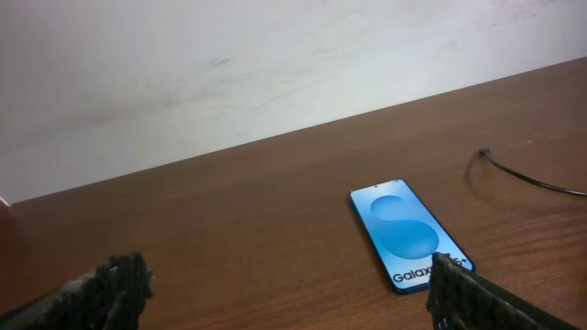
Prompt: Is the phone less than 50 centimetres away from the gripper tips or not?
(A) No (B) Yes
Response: B

